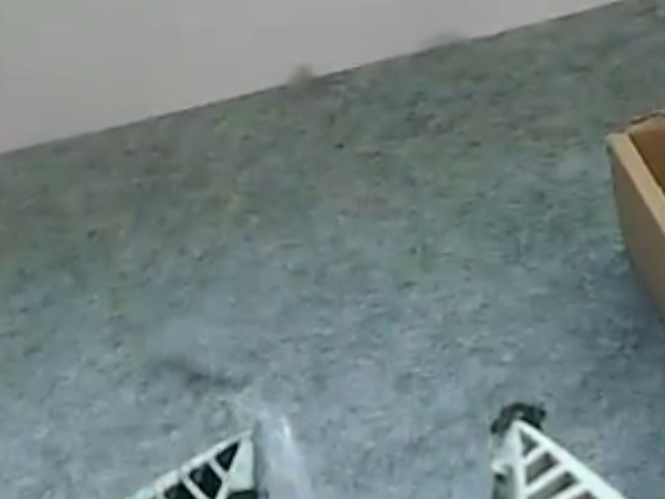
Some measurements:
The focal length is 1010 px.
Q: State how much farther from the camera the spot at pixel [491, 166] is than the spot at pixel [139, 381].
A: 5.0 cm
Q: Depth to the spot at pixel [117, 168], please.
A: 44.0 cm
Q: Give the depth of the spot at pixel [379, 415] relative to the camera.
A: 28.7 cm
